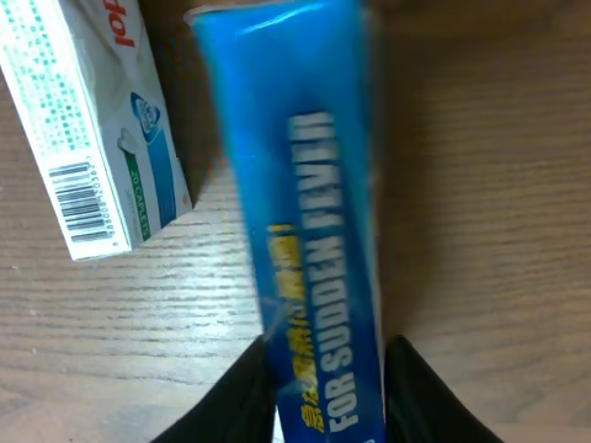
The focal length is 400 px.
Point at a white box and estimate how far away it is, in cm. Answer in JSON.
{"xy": [89, 123], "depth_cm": 12.1}
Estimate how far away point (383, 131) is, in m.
0.16
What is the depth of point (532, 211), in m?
0.17
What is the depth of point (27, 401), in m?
0.22
